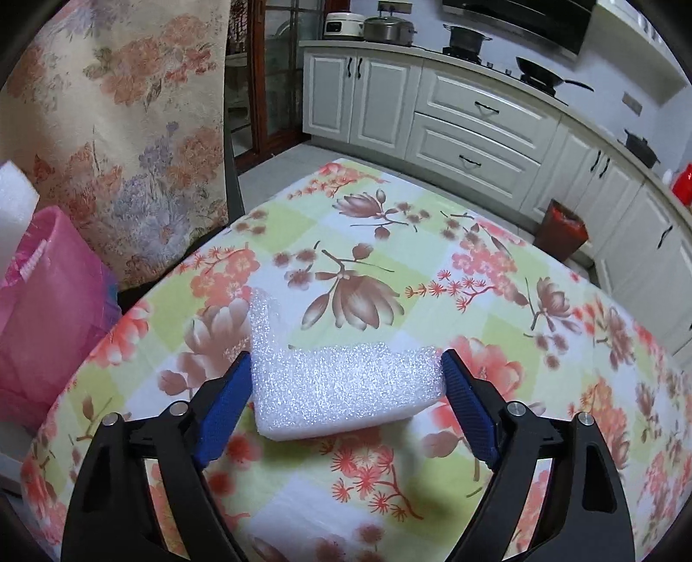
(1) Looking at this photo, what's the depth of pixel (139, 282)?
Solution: 14.2in
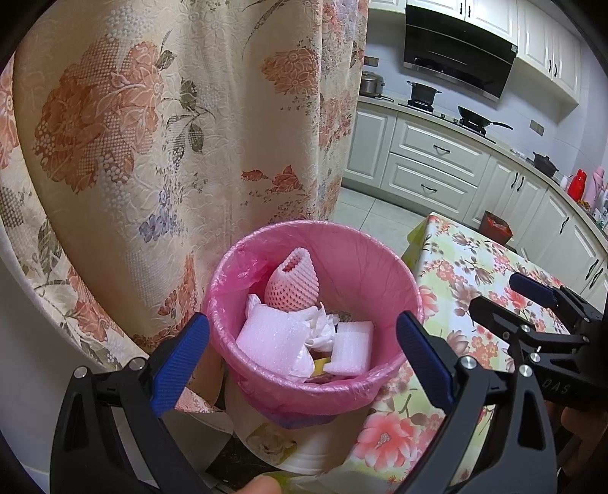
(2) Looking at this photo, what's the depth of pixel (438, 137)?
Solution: 51.2in
